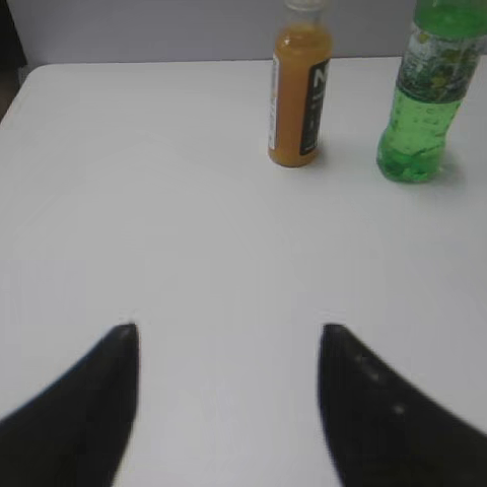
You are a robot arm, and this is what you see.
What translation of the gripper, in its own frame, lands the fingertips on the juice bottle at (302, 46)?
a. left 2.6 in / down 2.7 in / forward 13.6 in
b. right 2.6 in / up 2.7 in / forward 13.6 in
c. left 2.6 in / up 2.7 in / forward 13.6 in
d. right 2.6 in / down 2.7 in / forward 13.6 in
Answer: b. right 2.6 in / up 2.7 in / forward 13.6 in
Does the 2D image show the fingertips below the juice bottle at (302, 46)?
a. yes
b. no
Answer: a. yes
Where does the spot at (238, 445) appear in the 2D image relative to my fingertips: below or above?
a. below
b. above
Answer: a. below
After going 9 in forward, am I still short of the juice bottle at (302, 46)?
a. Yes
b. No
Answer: a. Yes
